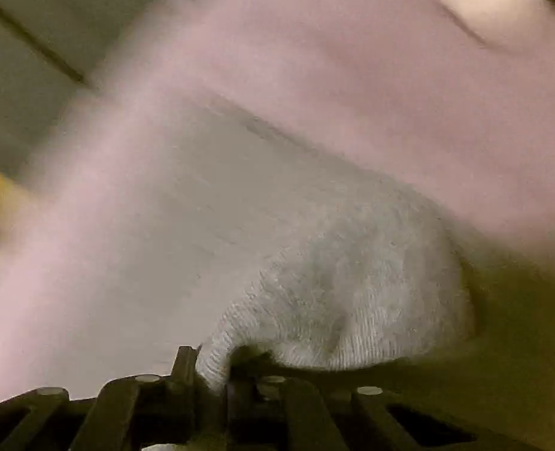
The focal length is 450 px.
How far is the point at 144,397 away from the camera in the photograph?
8.8 cm

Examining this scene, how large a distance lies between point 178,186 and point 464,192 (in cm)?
18.3

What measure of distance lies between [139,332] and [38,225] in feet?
0.723

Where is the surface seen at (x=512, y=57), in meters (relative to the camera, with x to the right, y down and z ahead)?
(0.144, -0.101, 0.230)

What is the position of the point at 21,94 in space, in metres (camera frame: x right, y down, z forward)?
(-0.650, -0.355, 0.998)

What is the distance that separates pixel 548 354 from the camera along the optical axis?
6.01 inches

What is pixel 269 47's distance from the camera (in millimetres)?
342

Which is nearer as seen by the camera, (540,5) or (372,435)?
(372,435)

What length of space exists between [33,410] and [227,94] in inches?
11.48

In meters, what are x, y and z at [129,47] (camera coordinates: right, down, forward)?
(-0.390, -0.497, 1.115)

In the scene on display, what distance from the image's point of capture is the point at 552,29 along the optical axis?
225 mm

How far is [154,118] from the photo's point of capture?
0.365 metres

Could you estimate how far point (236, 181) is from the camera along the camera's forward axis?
0.273 metres

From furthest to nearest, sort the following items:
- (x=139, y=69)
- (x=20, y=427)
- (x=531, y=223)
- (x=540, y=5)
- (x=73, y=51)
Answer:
(x=73, y=51) > (x=139, y=69) > (x=540, y=5) > (x=531, y=223) > (x=20, y=427)

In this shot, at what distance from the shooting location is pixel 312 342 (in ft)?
0.475

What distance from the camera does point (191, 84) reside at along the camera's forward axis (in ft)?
1.197

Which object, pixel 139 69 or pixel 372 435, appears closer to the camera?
pixel 372 435

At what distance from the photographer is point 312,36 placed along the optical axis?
1.056 feet

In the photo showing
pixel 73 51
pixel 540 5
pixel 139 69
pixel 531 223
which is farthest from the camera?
pixel 73 51

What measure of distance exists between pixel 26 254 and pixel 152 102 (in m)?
0.186

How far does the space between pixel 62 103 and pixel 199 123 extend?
0.940m

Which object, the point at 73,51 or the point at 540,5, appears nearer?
the point at 540,5

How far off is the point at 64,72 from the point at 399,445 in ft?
3.988
